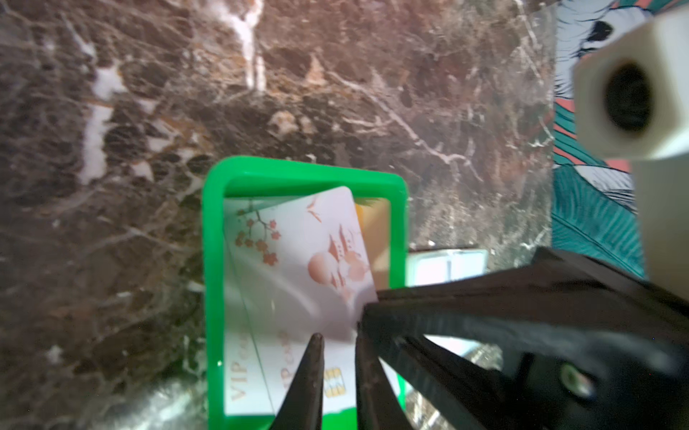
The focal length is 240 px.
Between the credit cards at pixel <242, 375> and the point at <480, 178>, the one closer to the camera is the credit cards at pixel <242, 375>.
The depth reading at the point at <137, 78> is 90mm.
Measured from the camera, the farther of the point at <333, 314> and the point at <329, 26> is the point at <329, 26>.
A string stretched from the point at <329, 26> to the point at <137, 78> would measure 104mm.
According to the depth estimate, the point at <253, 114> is 118mm from the camera.
